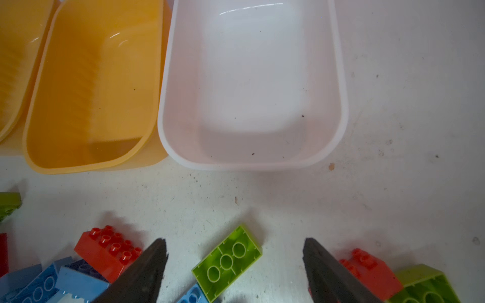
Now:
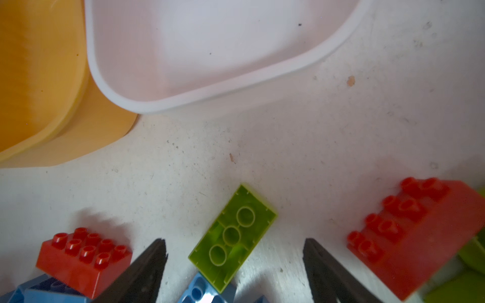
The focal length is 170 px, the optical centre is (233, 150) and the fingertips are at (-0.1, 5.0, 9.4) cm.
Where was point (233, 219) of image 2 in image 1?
[229, 249]
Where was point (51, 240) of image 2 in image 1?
[89, 232]
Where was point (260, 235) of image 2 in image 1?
[246, 266]
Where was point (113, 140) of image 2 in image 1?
[149, 164]
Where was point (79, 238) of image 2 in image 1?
[109, 235]
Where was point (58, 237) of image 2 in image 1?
[94, 231]
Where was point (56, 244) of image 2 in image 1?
[92, 236]
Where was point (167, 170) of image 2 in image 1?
[185, 196]
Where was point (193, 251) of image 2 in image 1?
[196, 267]
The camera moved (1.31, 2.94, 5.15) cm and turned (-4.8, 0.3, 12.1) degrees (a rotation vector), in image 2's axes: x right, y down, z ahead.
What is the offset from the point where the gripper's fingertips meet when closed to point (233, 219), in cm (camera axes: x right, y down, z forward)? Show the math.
In image 1: (229, 249)
Lens distortion: small, but non-square pixels can throw off triangulation
Depth ≈ 12.7 cm
Right of the camera ≈ 0.0 cm
Down from the camera ≈ 4.8 cm
From the fingertips = (right, down, depth) - fingertips = (0.0, 4.8, 12.7) - (-0.1, 5.0, 9.4) = (0.1, -0.2, 3.3) cm
If I closed now, would that point be between the fingertips? no
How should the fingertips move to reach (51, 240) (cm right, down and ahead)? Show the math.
In image 1: (89, 232)
Lens distortion: small
With the camera's turn undone = (89, 232) rotated by (4.8, -0.3, -12.1) degrees = (112, 242)
Parallax in x = 112 - 51 = 61 px
Pixels from centre = 112 - 233 = -121 px
Depth = (focal length · move right - pixels from centre · move ahead) / parallax = (170 · 1.31 - (-121) · 5.15) / 61 = (222.7 - (-623.15)) / 61 = 845.85 / 61 = 13.9 cm
Right of the camera ≈ -14.9 cm
Down from the camera ≈ 6.9 cm
From the fingertips = (right, down, depth) - fingertips = (-14.9, 6.9, 13.9) - (-0.1, 5.0, 9.4) = (-14.8, 1.9, 4.5) cm
If I closed now, would that point be between the fingertips? no
